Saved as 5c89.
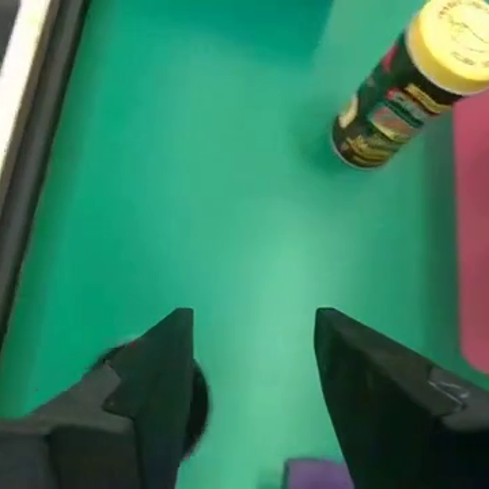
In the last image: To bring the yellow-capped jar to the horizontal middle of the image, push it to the left.
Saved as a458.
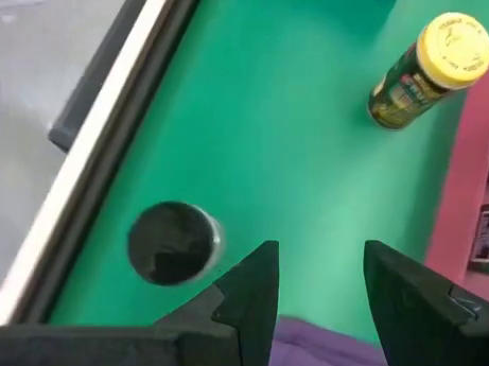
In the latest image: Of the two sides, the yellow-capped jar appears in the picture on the right.
